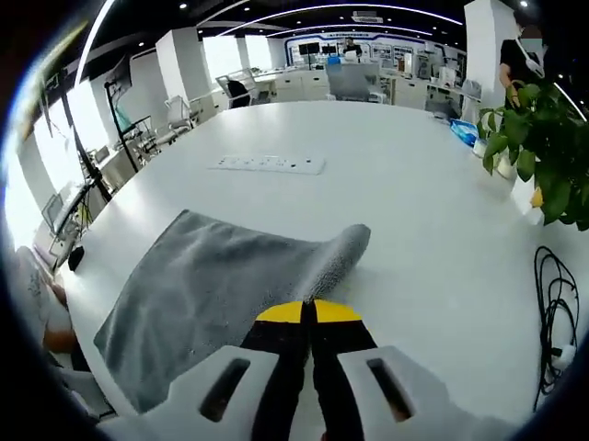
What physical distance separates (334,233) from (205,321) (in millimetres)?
199

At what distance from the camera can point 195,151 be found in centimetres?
55.3

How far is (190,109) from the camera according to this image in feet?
9.39

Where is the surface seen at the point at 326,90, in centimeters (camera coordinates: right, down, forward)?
(27.5, -157.1, 208.0)

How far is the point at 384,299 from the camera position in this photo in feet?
0.61

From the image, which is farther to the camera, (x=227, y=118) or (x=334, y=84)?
(x=334, y=84)

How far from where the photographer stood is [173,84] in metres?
2.77

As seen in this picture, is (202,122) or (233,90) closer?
(233,90)

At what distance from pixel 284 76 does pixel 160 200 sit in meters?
2.60

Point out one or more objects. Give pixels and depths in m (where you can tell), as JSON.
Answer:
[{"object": "potted plant", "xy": [538, 139]}, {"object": "white power strip", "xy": [268, 163], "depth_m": 0.406}, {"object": "white table", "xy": [396, 184], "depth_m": 0.314}]

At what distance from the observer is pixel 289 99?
2.37 meters

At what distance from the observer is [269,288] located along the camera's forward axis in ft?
0.69

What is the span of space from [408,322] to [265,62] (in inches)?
274.38

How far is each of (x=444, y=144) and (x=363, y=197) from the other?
1.199ft

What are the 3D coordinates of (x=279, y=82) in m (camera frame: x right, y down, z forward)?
(-0.351, -1.868, 2.256)

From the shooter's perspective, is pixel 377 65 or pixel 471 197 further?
pixel 377 65

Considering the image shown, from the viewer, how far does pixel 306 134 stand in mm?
497

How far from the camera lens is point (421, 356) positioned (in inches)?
5.10
